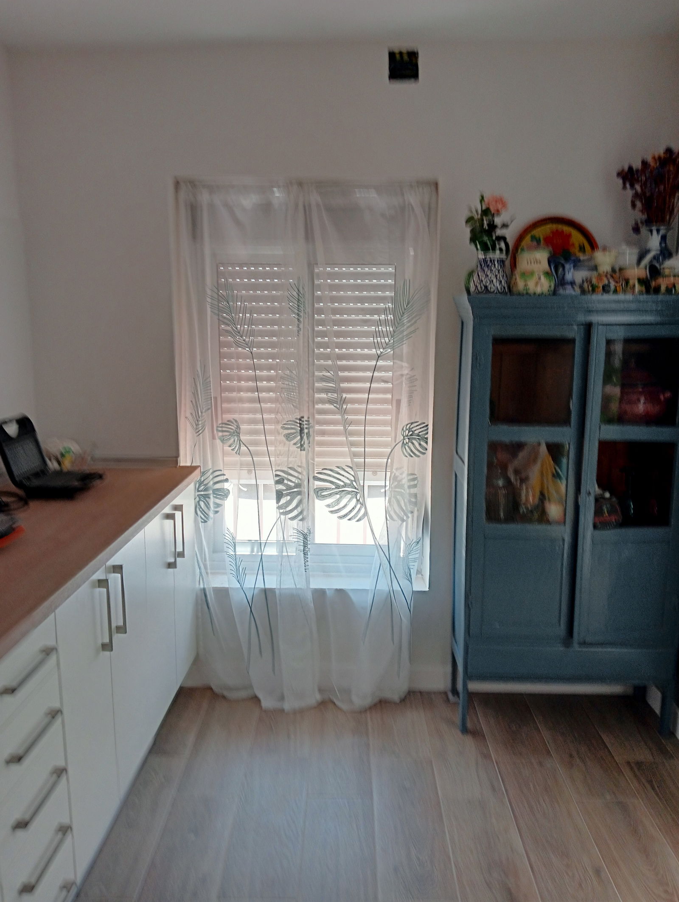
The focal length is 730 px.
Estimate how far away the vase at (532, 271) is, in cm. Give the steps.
Opposite edges: (538, 247), (538, 295)
Physical size: about 16.5 cm
Size in pixels = 295 - 247 = 48 px
Depth = focal length * physical size / size in pixels = 730 * 16.5 / 48 = 250.9 cm
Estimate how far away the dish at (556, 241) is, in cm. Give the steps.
Opposite edges: (510, 259), (597, 241)
Physical size: about 31.9 cm
Size in pixels = sqrt((597 - 510)^2 + (259 - 241)^2) = 89 px
Depth = focal length * physical size / size in pixels = 730 * 31.9 / 89 = 261.7 cm
